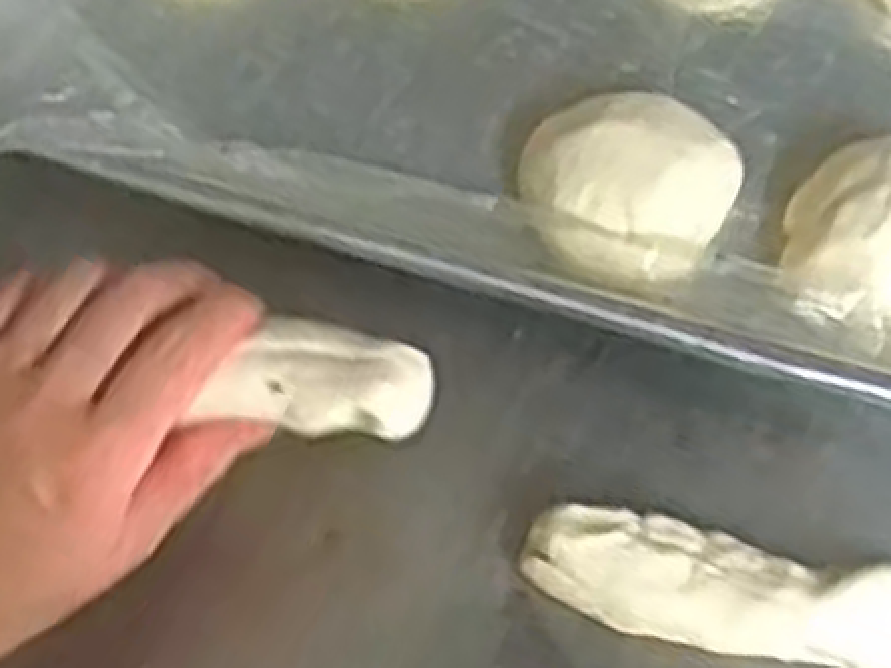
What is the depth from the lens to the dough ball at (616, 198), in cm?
55.4
